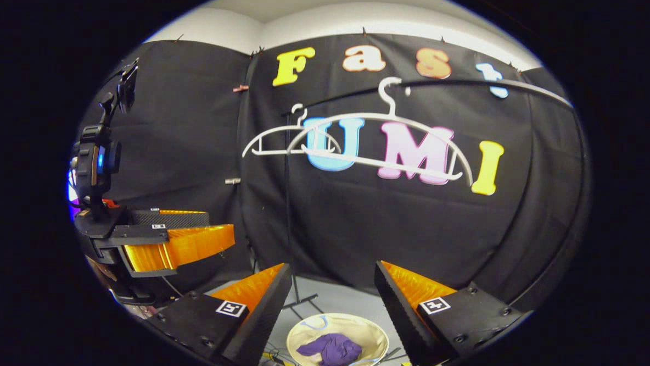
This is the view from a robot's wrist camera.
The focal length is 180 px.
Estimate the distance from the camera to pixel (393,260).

838 millimetres

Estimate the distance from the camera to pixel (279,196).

1029 millimetres

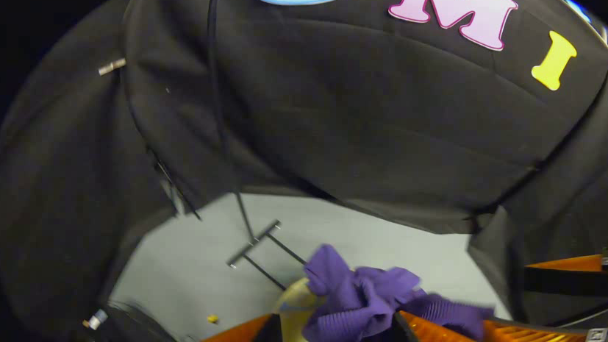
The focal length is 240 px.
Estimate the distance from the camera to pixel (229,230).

1067 millimetres

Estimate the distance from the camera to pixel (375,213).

976 millimetres

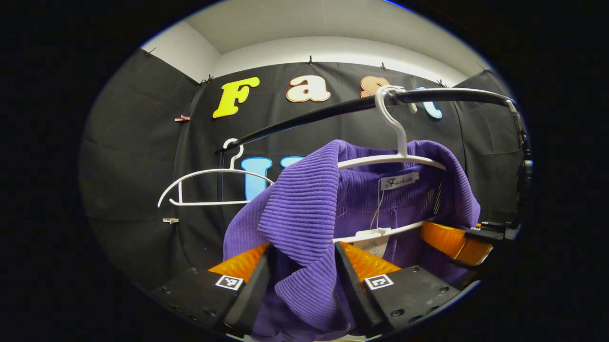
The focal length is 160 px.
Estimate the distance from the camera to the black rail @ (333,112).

174 millimetres

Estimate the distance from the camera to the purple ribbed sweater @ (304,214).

94 millimetres

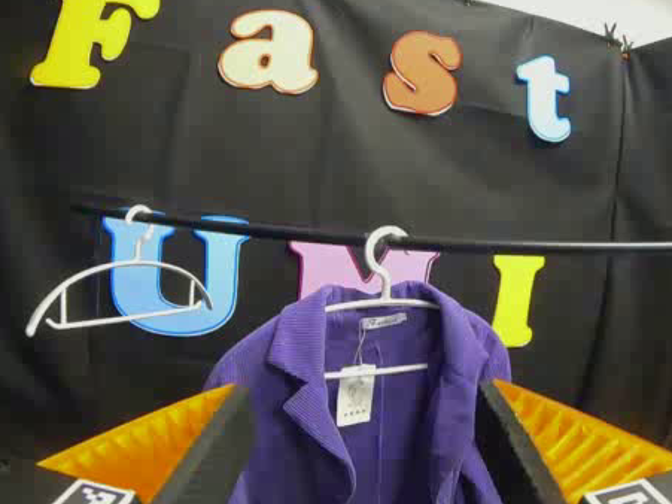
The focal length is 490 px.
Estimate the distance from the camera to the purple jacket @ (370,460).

591 millimetres

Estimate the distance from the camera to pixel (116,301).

979 millimetres

